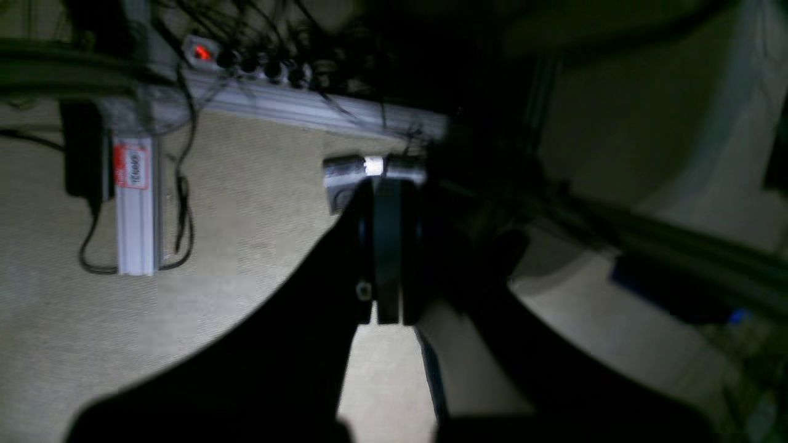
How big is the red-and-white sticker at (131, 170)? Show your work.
True size: about 7.7 cm
Endpoints: (131, 147), (131, 187)
Size in pixels = 187 - 147 = 40 px
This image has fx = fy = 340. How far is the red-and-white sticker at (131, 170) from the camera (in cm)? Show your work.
Depth = focal length * true size / size in pixels = 340 * 7.7 / 40 = 65.5 cm
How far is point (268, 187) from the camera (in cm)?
79.7
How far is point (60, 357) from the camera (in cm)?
79.4
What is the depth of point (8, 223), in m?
0.692
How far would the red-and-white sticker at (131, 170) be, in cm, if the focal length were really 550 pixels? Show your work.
Depth = focal length * true size / size in pixels = 550 * 7.7 / 40 = 105.9 cm
